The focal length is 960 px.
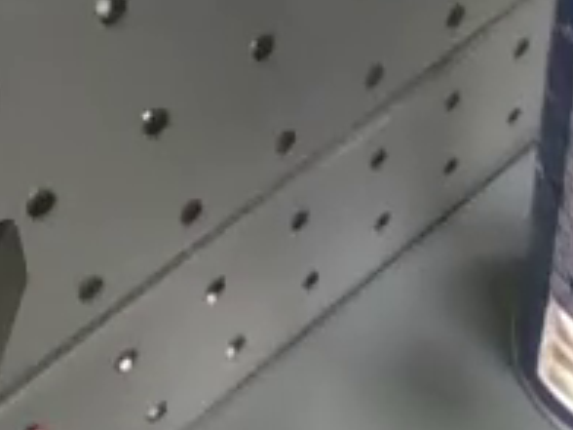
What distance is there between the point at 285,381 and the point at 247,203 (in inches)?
2.27

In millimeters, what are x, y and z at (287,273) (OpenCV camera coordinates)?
(1, 14, 223)

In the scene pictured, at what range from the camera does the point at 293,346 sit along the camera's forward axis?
241mm

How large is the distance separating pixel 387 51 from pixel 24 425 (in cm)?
10.7

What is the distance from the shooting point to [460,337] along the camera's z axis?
239 millimetres

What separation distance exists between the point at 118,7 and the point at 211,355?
94 millimetres

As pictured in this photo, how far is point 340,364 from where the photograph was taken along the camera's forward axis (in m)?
0.237

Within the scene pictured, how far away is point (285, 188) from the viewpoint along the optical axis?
0.205 metres

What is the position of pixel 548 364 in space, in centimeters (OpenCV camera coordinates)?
(6.0, 3.4, 21.2)

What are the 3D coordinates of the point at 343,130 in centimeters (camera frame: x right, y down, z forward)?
(1.3, -1.8, 20.9)

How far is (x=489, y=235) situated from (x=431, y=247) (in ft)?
0.054

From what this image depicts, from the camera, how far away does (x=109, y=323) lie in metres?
0.189

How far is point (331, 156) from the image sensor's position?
0.211 meters

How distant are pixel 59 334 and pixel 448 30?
10.7cm

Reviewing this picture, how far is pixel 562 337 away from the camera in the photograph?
0.659 ft

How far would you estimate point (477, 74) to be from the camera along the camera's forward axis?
9.20 inches

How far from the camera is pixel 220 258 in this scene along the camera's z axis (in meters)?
0.203

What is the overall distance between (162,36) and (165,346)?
74 millimetres
